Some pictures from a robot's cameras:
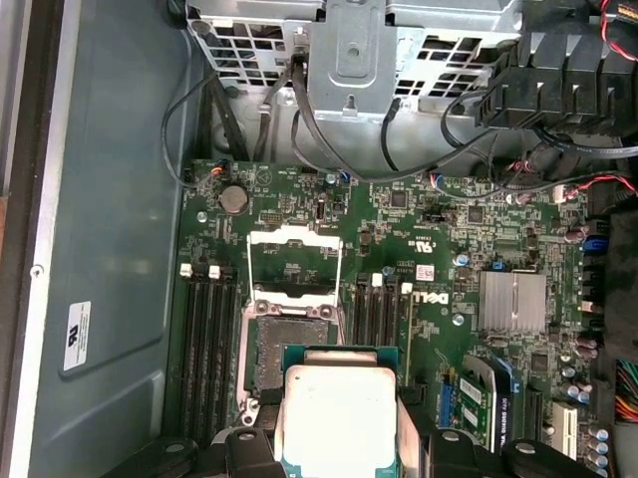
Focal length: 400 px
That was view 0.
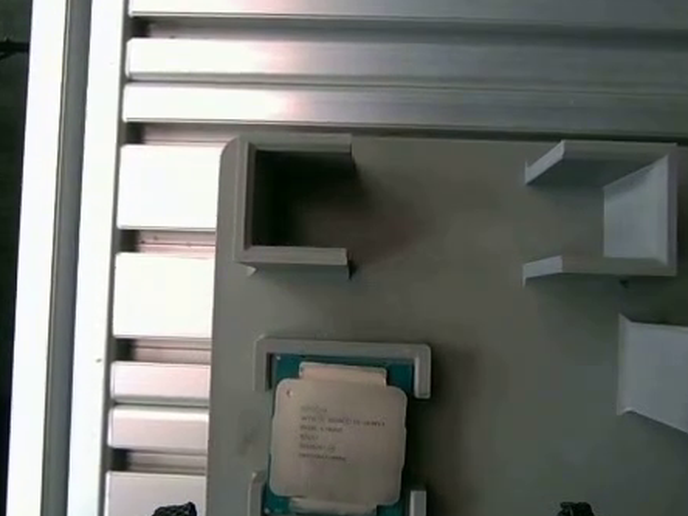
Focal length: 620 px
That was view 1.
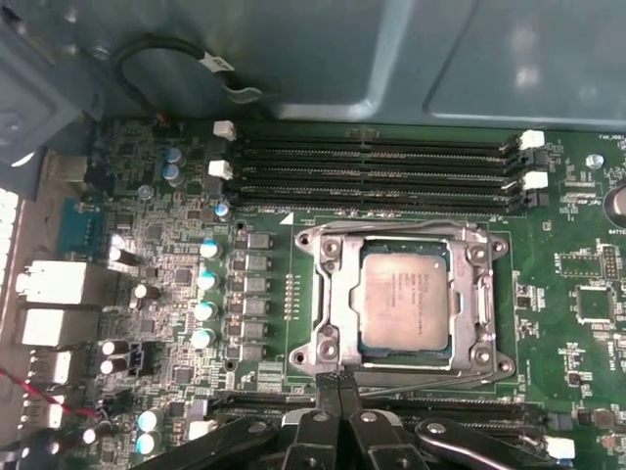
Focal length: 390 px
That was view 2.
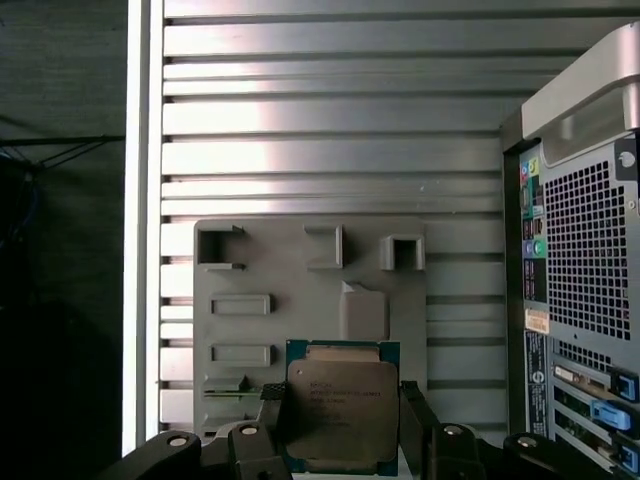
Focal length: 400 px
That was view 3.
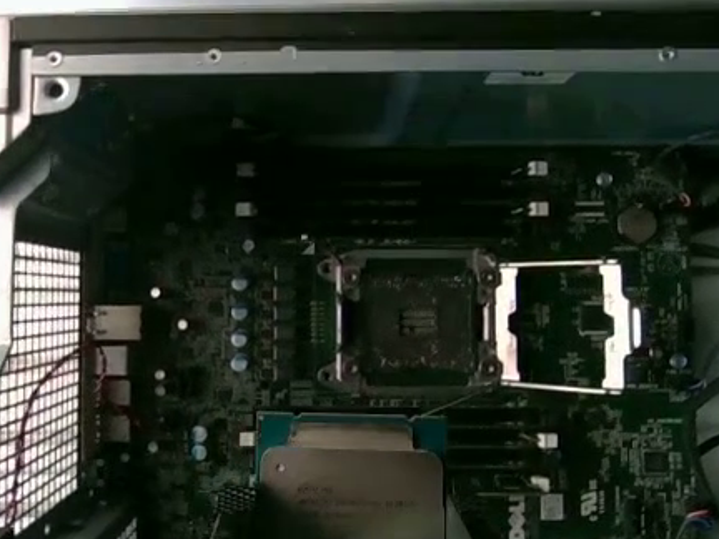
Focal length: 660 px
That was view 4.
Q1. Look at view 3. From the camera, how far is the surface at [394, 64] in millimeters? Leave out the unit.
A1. 387

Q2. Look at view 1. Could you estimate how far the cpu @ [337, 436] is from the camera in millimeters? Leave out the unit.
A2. 195

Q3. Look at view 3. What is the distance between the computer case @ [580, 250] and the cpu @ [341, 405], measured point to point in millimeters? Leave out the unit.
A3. 224

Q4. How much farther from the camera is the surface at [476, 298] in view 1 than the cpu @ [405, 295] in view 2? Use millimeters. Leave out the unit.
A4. 37

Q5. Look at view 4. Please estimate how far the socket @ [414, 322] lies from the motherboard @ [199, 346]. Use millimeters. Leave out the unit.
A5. 113

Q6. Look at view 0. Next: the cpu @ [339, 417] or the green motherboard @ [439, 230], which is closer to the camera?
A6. cpu

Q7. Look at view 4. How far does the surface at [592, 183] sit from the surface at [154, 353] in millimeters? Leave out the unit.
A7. 245

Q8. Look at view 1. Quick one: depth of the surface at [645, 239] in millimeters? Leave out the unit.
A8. 183

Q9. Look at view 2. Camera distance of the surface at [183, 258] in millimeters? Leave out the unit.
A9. 189

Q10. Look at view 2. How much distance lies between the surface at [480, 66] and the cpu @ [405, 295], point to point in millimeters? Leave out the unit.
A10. 101

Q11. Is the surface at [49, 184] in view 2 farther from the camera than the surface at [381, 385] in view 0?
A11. yes

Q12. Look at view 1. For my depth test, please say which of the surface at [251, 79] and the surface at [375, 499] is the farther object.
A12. surface at [251, 79]

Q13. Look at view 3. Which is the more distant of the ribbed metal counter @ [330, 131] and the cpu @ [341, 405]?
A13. ribbed metal counter

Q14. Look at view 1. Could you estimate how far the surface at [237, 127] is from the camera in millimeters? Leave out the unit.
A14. 226

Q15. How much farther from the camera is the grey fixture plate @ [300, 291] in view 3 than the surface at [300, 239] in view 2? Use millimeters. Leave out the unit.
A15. 181

